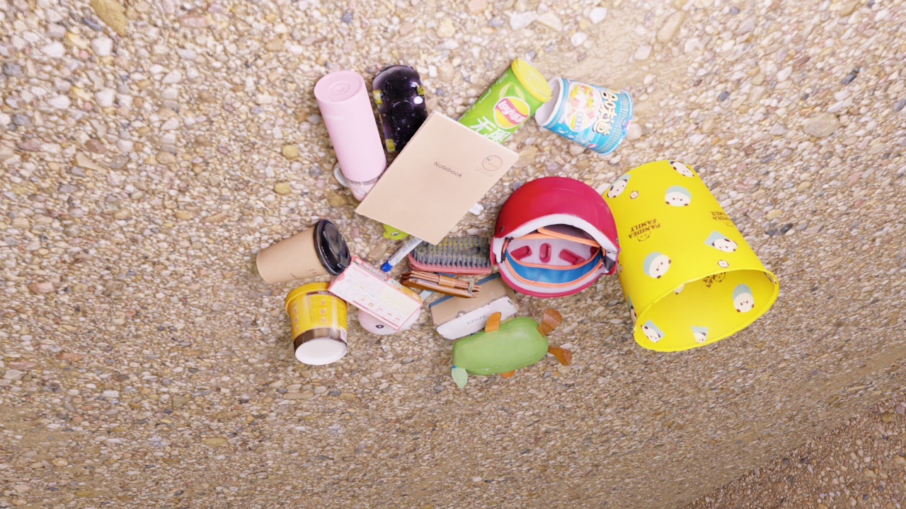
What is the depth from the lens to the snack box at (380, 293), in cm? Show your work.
Edge pixels: (341, 273), (416, 319)
Physical span parallel to the image plane ≈ 16.0 cm
Span in the image = √((416 − 341)² + (319 − 273)²) = 88 px
Focal length ≈ 650 px
Distance from the camera = focal length × physical span / span in the image = 650 × 16.0 / 88 = 118.2 cm
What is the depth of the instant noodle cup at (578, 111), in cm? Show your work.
Edge pixels: (548, 83), (632, 117)
Physical span parallel to the image plane ≈ 12.8 cm
Span in the image = √((632 − 548)² + (117 − 83)²) = 91 px
Distance from the camera = focal length × physical span / span in the image = 650 × 12.8 / 91 = 91.4 cm
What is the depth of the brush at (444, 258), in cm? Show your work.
Edge pixels: (407, 255), (489, 255)
Physical span parallel to the image plane ≈ 14.3 cm
Span in the image = 489 − 407 = 82 px
Distance from the camera = focal length × physical span / span in the image = 650 × 14.3 / 82 = 113.4 cm
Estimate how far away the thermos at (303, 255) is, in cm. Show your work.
Edge pixels: (263, 279), (343, 238)
Physical span parallel to the image plane ≈ 14.7 cm
Span in the image = √((343 − 263)² + (279 − 238)²) = 90 px
Distance from the camera = focal length × physical span / span in the image = 650 × 14.7 / 90 = 106.2 cm
